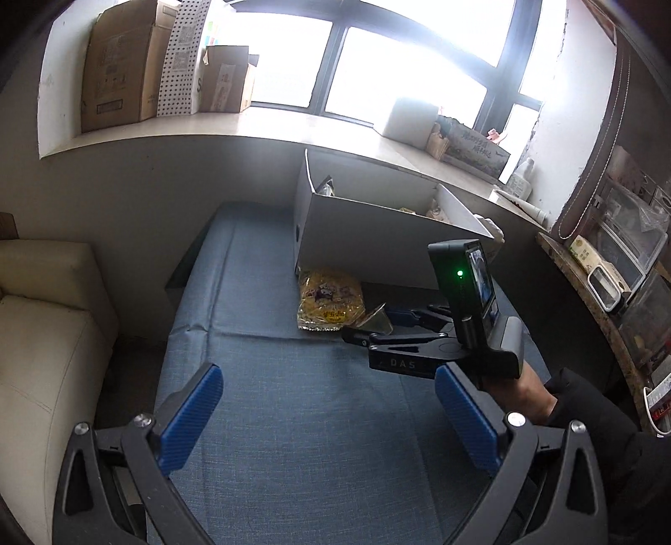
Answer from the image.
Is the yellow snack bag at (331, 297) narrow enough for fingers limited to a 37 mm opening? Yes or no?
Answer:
No.
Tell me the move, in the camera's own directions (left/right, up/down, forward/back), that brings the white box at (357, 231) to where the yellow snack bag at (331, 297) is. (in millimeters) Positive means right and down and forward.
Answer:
(-31, +80, -2)
